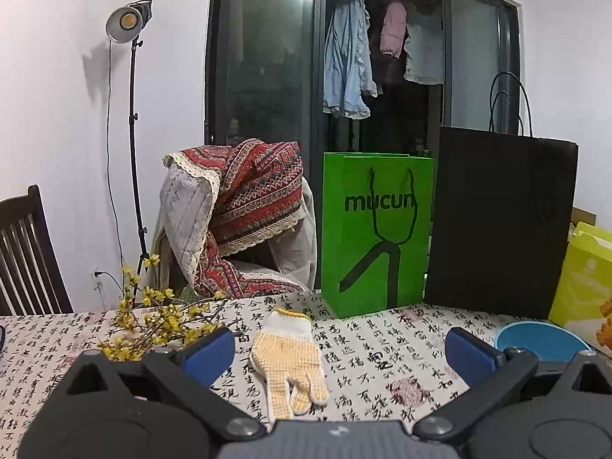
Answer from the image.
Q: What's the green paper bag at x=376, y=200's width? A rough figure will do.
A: Best guess: 187mm.
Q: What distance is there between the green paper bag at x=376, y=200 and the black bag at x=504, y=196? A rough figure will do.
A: Estimated: 223mm.
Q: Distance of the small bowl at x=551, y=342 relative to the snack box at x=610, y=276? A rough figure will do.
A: Approximately 171mm.
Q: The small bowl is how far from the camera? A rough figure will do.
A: About 398mm.
